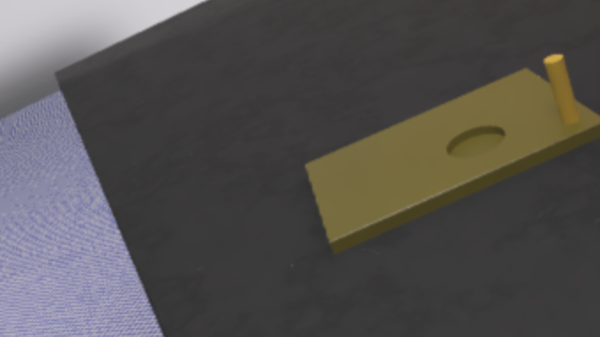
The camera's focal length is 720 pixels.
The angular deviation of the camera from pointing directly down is 66 degrees.
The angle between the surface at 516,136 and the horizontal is 0 degrees.
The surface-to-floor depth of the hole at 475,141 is 0.2 inches.
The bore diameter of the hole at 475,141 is 1.4 inches.
